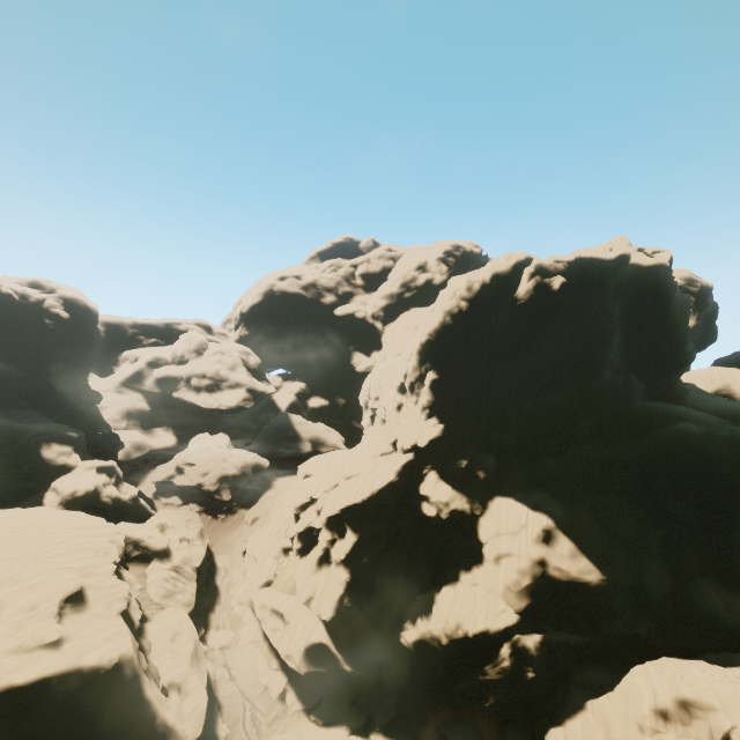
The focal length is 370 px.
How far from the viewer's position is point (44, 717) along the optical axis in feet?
74.0

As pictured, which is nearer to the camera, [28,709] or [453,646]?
[28,709]

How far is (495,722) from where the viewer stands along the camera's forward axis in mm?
30703

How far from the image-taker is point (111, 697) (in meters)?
25.0

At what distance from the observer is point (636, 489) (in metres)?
36.1

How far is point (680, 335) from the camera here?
4419 cm

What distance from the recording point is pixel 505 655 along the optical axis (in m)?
28.0

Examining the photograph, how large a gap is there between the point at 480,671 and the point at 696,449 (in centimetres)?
2885

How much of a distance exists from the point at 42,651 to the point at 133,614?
8171mm

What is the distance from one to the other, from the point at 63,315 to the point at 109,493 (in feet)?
120

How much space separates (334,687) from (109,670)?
18.6 meters

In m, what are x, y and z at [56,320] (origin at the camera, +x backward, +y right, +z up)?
(-62.22, -52.79, 8.26)

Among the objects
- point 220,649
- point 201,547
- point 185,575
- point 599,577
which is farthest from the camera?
point 201,547

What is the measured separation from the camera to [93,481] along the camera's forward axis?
4428 cm

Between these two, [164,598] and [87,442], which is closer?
[164,598]

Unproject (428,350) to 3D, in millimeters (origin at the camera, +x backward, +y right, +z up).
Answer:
(-40875, 6451, 2108)

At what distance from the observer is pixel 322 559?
39.6 metres

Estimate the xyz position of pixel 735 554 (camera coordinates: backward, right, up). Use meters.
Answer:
(-31.94, 31.59, -15.92)

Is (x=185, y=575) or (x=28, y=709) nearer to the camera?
(x=28, y=709)

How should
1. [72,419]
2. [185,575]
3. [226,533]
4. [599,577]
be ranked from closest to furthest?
[599,577]
[185,575]
[226,533]
[72,419]

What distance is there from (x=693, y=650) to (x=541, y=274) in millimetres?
33598

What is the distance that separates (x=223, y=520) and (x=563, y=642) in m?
48.2

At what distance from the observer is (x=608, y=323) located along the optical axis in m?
39.3
